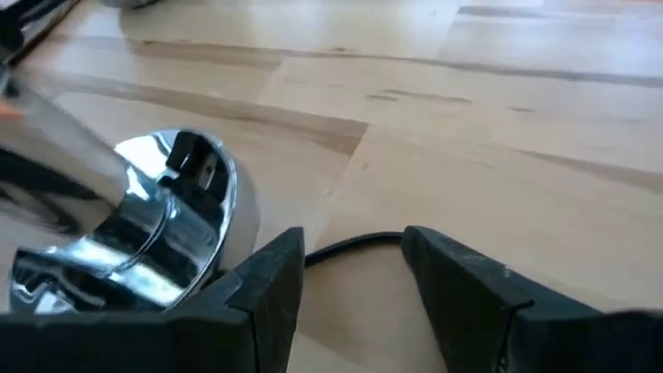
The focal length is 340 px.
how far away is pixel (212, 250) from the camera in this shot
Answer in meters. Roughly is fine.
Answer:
About 0.12m
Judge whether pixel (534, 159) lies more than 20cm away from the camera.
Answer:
No
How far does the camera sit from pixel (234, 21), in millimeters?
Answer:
About 235mm
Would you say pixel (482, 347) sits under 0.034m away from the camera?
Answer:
No
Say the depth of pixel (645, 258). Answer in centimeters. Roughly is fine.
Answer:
About 9cm
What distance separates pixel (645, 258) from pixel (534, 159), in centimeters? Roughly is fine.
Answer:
About 4cm
